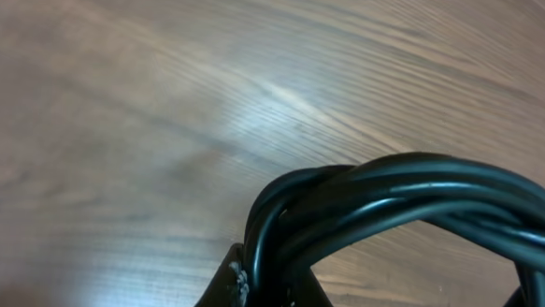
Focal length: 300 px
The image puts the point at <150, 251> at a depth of 29 centimeters.
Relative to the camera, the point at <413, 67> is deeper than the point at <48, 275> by 6 centimeters.
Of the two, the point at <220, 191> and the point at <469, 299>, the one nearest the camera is the point at <220, 191>.
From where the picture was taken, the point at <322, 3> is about 31 centimeters away.
